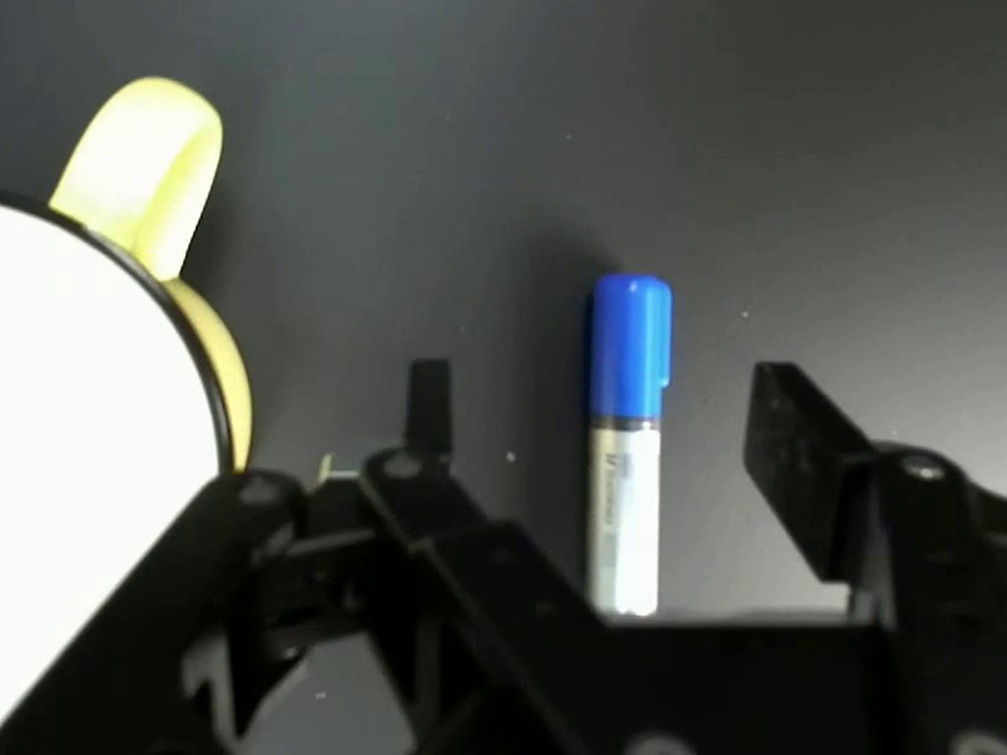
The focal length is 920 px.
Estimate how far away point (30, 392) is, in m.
0.151
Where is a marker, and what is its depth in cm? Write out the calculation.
Location: (629, 353)
Endpoints: (589, 443), (659, 445)
Apparent span = √((659 − 589)² + (445 − 443)²) = 70 px
True span ≈ 1.8 cm
Distance from the camera = focal length × true span / apparent span = 920 × 1.8 / 70 = 23.7 cm
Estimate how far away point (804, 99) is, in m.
0.251
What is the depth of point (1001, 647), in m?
0.082
